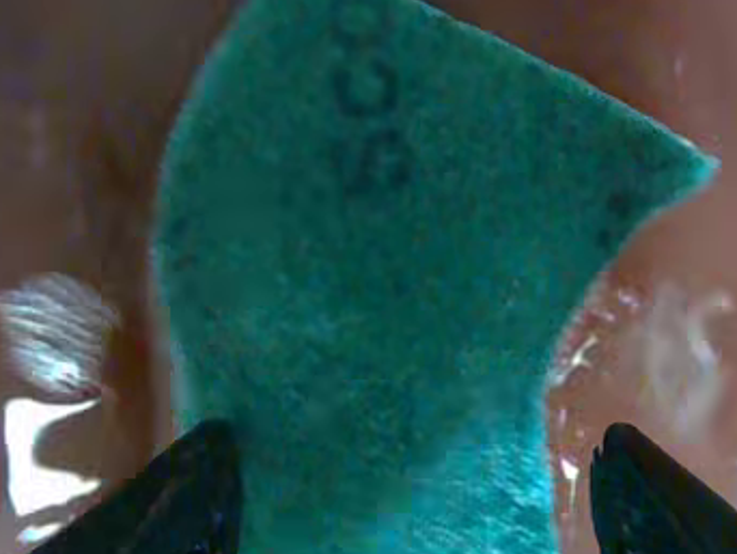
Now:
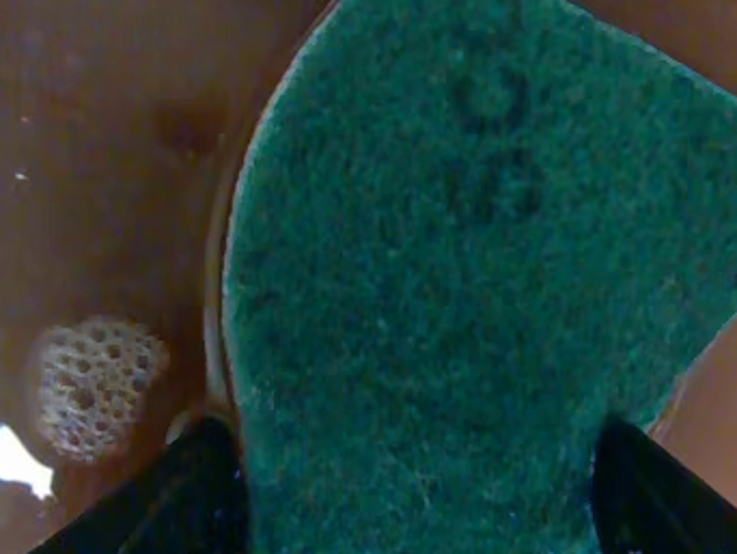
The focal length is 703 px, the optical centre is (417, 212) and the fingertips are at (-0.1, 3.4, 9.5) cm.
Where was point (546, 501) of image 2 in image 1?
[431, 434]
